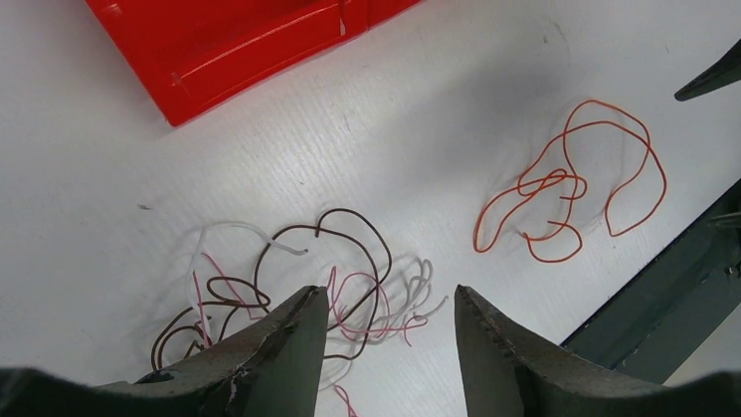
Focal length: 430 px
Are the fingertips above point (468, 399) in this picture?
Yes.
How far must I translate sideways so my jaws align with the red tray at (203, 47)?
Left: 9.1 centimetres.
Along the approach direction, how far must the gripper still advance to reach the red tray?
12.1 centimetres.
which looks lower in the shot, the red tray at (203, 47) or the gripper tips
The gripper tips.
